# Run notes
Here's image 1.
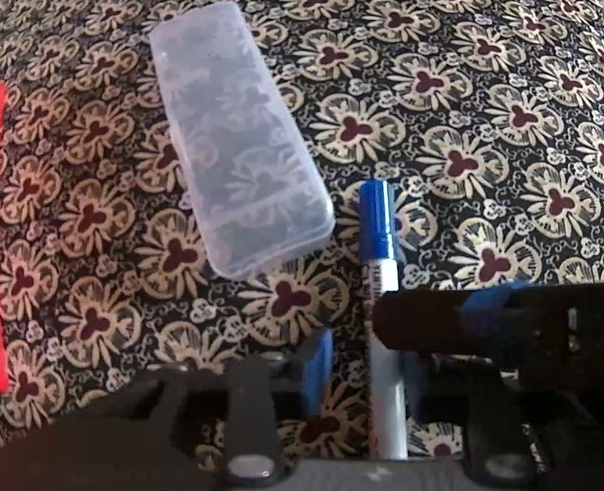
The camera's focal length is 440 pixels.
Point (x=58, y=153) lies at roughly 20.8cm from the camera.
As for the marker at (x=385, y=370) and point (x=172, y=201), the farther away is point (x=172, y=201).
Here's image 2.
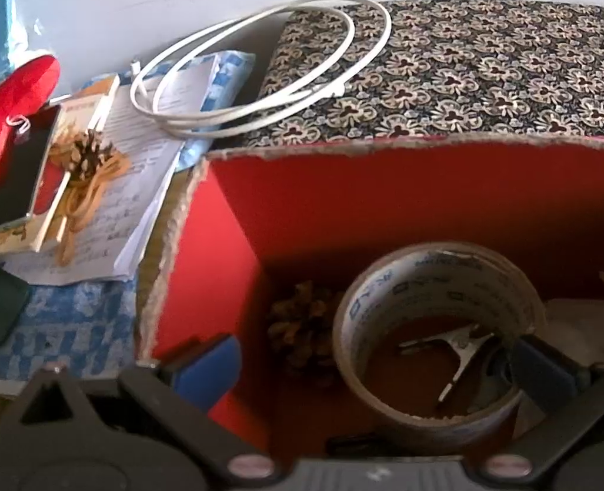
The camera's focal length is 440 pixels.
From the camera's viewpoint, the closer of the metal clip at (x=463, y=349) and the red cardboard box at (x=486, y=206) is the red cardboard box.
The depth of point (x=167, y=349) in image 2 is 13.3cm.
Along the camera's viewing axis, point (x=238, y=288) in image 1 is 17.8cm out.
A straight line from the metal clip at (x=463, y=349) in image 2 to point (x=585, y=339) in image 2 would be 6.4cm long.
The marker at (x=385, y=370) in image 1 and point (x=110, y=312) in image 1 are 11.9cm apart.
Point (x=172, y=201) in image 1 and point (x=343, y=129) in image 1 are 8.7cm apart.
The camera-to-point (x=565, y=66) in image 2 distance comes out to 34.4cm.
